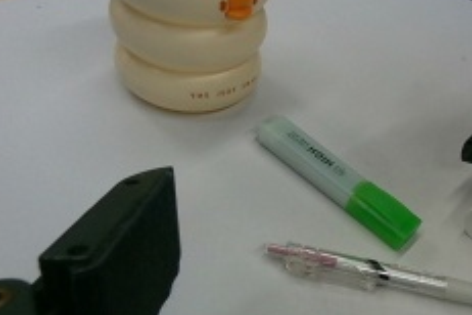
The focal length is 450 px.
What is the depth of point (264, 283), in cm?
22.4
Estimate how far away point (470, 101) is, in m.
0.391
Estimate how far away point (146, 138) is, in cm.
28.3
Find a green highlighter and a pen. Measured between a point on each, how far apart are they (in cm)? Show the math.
Green highlighter: at (366, 201), depth: about 25.9 cm
Pen: at (313, 262), depth: about 23.0 cm
Offset in the image plane: about 4.3 cm
Depth offset = 25.9 - 23.0 = 2.9 cm
Distance = sqrt(offset in the image plane^2 + depth offset^2) = sqrt(4.3^2 + 2.9^2) = 5.2 cm
